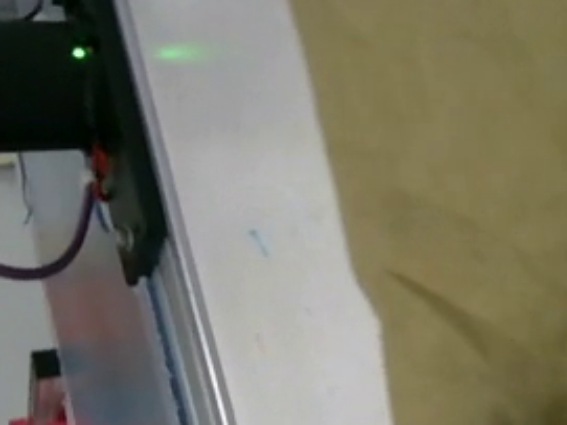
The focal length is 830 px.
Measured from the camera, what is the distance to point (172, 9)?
34.9cm

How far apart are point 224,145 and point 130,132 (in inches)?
4.28

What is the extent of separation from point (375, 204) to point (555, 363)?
0.066 metres

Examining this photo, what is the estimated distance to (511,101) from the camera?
0.143 metres

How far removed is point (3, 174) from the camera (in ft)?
6.951

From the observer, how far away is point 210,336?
35.3 cm

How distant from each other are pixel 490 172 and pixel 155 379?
1.054ft

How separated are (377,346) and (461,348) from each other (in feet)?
0.166

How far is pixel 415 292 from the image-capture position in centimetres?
17.4

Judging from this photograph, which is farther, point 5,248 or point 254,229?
point 5,248

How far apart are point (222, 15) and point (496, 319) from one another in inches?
6.92

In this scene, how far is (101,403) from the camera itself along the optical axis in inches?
24.70

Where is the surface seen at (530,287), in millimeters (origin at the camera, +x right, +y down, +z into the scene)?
(43, 13, 140)

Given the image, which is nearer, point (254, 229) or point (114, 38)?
point (254, 229)

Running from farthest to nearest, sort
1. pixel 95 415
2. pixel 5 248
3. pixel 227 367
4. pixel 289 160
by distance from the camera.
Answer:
pixel 5 248
pixel 95 415
pixel 227 367
pixel 289 160

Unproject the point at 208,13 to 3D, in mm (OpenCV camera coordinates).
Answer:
(-25, -68, 306)

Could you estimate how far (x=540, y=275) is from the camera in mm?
137

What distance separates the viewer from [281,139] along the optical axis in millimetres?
254

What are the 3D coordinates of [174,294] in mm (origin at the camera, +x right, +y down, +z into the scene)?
(-49, 38, 390)

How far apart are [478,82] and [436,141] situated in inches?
0.66

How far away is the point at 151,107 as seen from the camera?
1.306 ft

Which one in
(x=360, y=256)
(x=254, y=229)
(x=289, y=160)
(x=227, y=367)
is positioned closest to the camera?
(x=360, y=256)

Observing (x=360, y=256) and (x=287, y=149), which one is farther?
(x=287, y=149)
